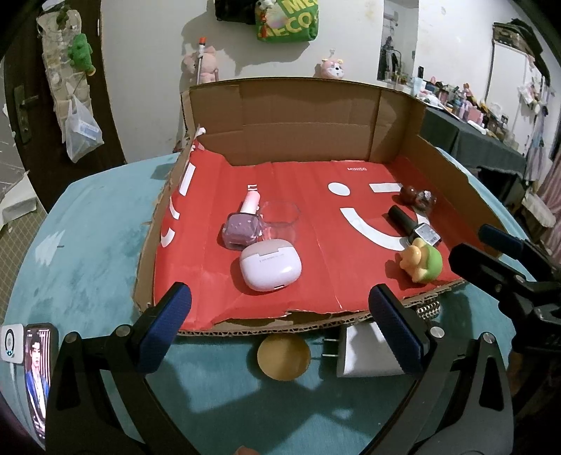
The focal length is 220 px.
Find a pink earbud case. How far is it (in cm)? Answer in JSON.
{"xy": [270, 266], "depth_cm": 17.2}
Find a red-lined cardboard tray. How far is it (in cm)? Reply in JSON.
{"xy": [316, 287], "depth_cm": 18.3}
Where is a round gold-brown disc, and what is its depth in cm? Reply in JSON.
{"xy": [284, 357], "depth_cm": 13.0}
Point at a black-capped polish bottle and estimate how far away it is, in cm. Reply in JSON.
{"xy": [414, 226], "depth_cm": 21.7}
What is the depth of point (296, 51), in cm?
94.3
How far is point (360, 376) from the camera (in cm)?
11.9
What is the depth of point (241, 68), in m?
0.983
